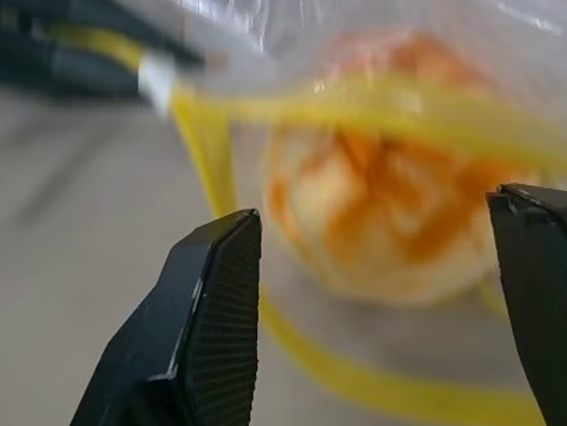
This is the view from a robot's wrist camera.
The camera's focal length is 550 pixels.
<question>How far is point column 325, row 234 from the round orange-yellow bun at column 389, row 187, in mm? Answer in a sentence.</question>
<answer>The estimated distance from the round orange-yellow bun at column 389, row 187 to point column 325, row 234 is 19 mm.</answer>
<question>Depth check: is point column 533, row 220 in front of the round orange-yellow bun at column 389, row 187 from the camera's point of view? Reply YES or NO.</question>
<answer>YES</answer>
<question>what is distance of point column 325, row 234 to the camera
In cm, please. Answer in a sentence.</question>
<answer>From where the picture was taken, point column 325, row 234 is about 13 cm away.</answer>
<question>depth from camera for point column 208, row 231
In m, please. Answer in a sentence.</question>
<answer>The camera sees point column 208, row 231 at a depth of 0.09 m.</answer>
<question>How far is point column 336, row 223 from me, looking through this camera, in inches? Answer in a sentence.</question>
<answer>Point column 336, row 223 is at a depth of 5 in.</answer>
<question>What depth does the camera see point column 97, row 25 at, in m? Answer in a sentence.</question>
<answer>The estimated depth of point column 97, row 25 from the camera is 0.17 m.</answer>
